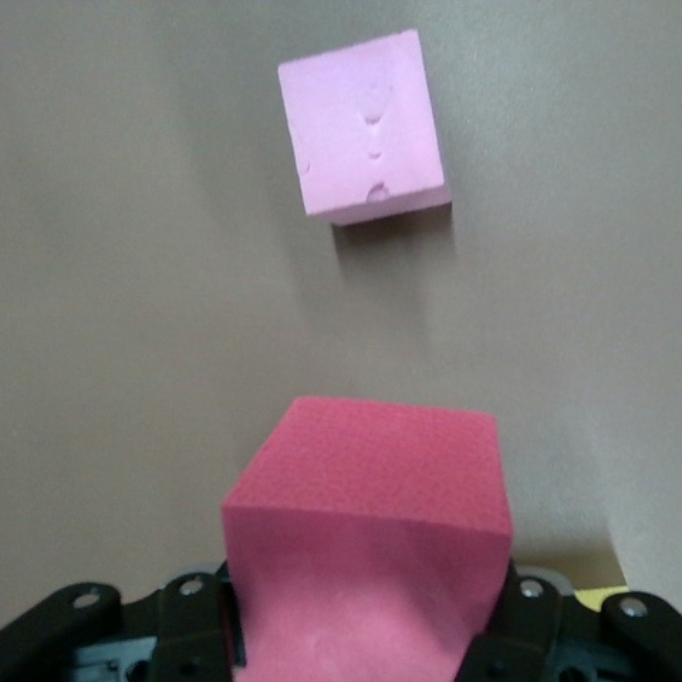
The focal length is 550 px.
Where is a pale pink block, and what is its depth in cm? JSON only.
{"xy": [357, 103], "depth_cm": 22.4}
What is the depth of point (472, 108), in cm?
27.4
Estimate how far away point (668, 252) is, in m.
0.275
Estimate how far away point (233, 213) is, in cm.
29.5
